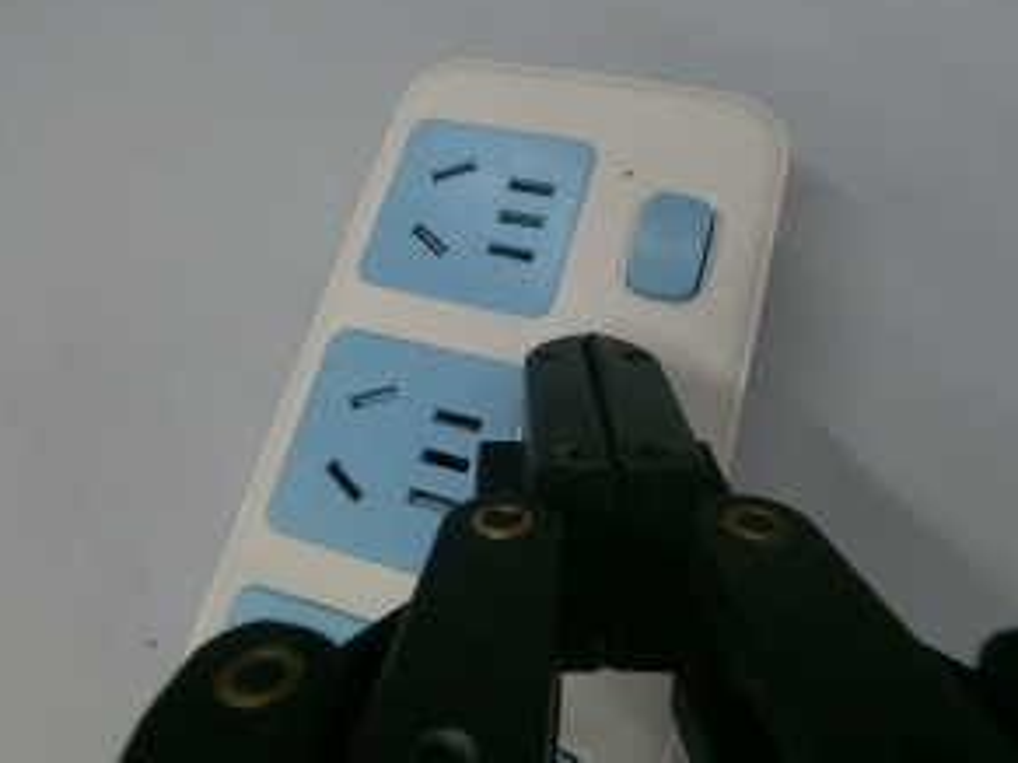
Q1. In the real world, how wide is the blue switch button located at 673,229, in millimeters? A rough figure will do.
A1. 11 millimetres or so.

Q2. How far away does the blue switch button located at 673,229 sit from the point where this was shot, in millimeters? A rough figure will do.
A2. It's about 121 millimetres away.

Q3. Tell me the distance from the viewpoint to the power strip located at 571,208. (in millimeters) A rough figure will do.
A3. Somewhere near 124 millimetres.

